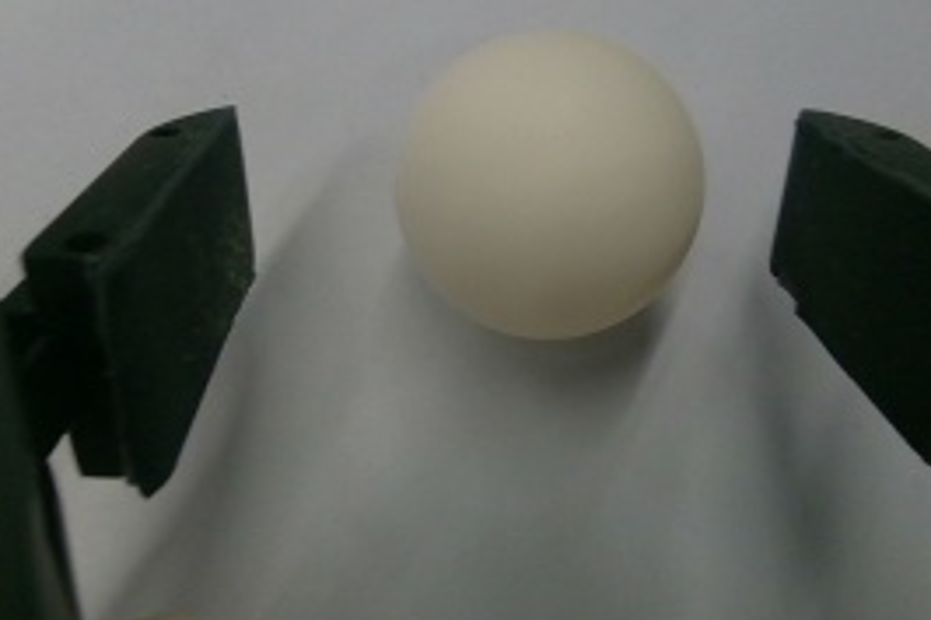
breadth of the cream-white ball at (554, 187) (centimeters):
4
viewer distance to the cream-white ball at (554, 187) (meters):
0.08
